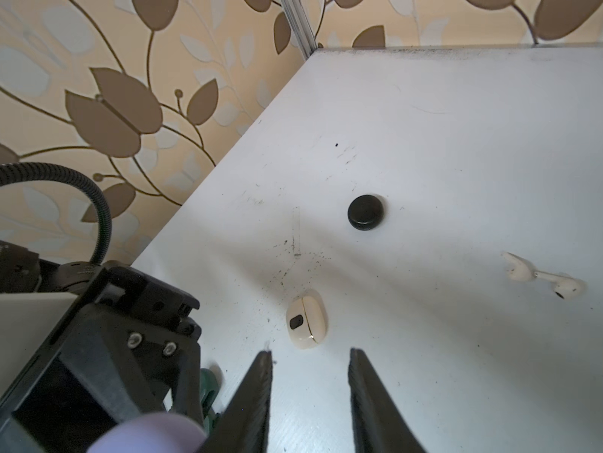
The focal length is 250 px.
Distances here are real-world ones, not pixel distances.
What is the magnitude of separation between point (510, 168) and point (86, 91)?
0.684 m

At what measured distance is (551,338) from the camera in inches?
8.53

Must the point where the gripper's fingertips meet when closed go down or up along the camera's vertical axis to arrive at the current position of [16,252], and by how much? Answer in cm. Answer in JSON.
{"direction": "up", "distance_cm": 3.2}

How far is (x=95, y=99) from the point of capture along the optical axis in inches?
18.84

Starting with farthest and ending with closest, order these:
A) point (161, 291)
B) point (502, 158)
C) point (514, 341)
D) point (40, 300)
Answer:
1. point (502, 158)
2. point (514, 341)
3. point (161, 291)
4. point (40, 300)

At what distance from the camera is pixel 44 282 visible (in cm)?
18.1

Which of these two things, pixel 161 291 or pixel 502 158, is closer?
pixel 161 291

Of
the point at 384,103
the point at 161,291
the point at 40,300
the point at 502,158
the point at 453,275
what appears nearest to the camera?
the point at 40,300

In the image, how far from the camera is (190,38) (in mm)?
536

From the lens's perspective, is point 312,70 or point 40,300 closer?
point 40,300

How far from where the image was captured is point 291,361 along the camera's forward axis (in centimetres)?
31.1

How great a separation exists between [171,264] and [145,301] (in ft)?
1.254

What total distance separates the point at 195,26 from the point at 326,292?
57.5cm

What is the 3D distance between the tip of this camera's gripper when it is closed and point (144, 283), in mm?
114

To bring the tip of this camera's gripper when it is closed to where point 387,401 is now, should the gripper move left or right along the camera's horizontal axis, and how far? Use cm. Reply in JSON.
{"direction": "right", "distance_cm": 2.1}

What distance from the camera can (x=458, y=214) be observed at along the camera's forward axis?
0.302 m

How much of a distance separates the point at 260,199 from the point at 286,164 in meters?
0.082

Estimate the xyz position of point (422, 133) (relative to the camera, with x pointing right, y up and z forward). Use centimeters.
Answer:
(18.8, 13.4, 38.3)

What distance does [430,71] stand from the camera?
440 mm

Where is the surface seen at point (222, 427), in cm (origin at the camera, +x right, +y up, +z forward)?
(-1.9, -4.4, 6.2)

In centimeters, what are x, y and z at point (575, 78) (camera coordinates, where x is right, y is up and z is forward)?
(36.1, 18.3, 31.6)

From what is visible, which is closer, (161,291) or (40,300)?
(40,300)

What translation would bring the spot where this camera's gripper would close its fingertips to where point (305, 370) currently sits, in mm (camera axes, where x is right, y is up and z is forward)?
(3, -108, 204)

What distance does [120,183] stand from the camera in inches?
21.88

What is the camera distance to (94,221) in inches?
21.74

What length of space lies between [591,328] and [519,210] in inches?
4.65

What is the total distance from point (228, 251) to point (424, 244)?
1.022 feet
